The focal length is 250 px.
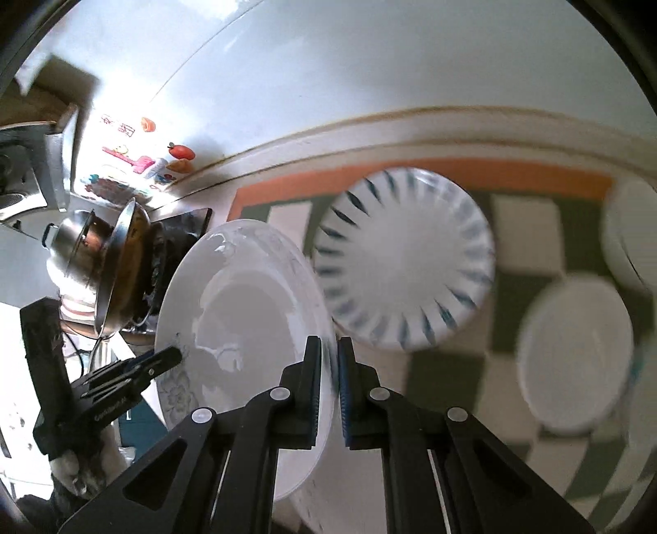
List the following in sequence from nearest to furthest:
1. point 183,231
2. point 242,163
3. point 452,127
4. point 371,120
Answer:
point 452,127 < point 371,120 < point 242,163 < point 183,231

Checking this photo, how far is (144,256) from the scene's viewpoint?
0.37 metres

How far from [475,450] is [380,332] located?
0.589ft

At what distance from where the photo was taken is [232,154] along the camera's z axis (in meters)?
0.39

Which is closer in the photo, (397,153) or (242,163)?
(397,153)

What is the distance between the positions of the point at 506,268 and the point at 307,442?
225mm

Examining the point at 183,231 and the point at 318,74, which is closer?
the point at 318,74

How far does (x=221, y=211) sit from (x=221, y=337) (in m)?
0.33

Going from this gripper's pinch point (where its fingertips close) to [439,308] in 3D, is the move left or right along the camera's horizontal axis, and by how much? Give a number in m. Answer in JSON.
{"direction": "right", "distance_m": 0.100}

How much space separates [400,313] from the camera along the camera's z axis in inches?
9.35

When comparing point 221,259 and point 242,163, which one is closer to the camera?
point 221,259

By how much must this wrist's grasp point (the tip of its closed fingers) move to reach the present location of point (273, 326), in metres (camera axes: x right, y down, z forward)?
(-0.039, -0.006, 0.035)

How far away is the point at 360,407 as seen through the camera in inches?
2.82

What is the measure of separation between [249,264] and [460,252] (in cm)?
18.8

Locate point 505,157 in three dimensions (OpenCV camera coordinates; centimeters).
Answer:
(19.5, -13.6, 20.9)

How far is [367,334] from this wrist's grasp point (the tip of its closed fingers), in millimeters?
111

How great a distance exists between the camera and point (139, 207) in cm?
38.2

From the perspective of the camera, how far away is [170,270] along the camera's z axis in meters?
0.45

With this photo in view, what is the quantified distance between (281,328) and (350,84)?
0.25 metres

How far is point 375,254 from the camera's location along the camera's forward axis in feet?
0.88

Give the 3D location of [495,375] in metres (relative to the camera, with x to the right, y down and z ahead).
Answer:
(0.150, 0.086, 0.183)

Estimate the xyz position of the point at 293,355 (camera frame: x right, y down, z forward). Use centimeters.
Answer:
(-2.3, 4.7, 15.4)

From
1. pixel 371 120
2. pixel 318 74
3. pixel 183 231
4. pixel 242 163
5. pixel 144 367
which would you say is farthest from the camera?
pixel 183 231

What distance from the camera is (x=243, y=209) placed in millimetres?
401

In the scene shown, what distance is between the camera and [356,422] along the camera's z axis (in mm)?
68

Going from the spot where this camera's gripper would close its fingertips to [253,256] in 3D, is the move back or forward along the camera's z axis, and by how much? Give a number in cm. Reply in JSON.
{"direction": "forward", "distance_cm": 4.4}

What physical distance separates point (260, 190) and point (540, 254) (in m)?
0.40
